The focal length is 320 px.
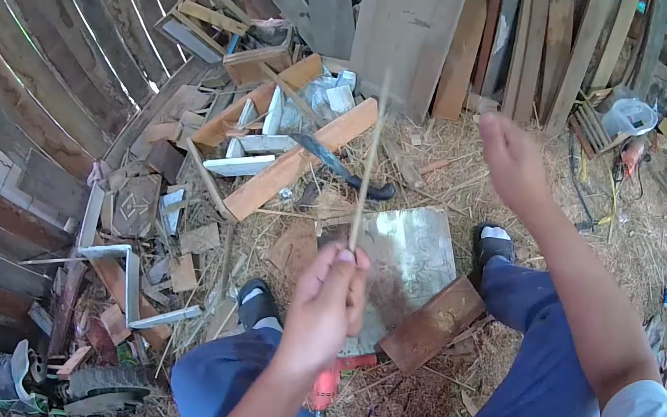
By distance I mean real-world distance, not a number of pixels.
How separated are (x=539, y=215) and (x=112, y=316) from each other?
1.301 m

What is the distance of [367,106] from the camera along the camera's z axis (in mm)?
1031

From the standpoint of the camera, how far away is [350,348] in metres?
0.650

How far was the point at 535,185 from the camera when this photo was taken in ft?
0.965

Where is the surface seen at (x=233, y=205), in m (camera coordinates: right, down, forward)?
(-0.308, -0.011, 0.949)

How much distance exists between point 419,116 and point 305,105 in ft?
1.407

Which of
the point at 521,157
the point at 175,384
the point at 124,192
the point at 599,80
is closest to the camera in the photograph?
the point at 521,157

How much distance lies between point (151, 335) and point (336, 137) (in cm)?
93.6

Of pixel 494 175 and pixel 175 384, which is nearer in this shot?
pixel 494 175

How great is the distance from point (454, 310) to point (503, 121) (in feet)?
1.587

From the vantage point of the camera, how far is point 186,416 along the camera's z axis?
339mm

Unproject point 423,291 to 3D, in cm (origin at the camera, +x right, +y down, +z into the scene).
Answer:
(20.1, 18.6, 68.0)

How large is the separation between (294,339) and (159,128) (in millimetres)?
1351

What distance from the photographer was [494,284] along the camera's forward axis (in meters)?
0.681

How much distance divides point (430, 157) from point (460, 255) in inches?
13.25

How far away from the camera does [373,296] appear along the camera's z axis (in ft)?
2.215

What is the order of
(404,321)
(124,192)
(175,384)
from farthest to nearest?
(124,192) > (404,321) > (175,384)

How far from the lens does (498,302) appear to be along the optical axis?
60.2 centimetres

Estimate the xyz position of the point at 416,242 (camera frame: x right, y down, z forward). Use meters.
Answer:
(0.190, 0.077, 0.708)

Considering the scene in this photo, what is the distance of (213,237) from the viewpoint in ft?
3.390

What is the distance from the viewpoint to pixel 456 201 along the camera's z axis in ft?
3.042

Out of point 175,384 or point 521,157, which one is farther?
point 175,384
